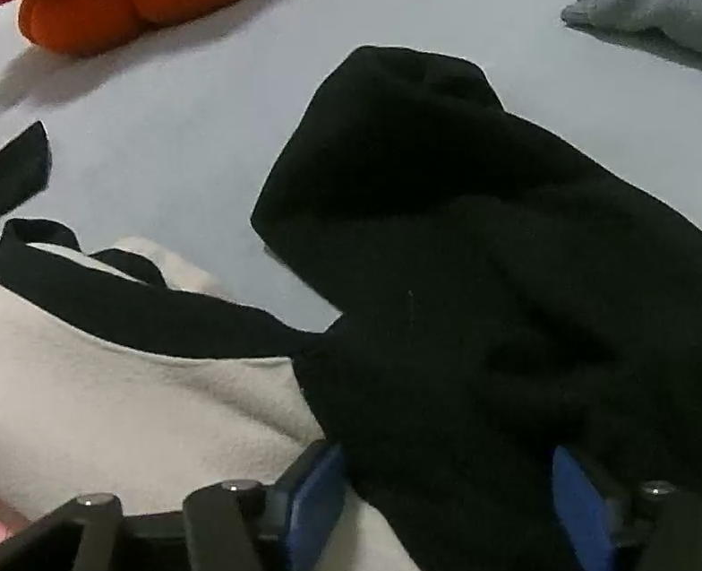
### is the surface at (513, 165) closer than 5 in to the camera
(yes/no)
No.

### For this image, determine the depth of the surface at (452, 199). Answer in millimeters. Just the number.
242

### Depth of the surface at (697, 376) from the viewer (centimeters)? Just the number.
14.4

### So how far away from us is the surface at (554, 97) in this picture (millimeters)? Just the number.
296

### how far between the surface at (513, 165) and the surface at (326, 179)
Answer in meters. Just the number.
0.072

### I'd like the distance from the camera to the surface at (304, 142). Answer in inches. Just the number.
10.2

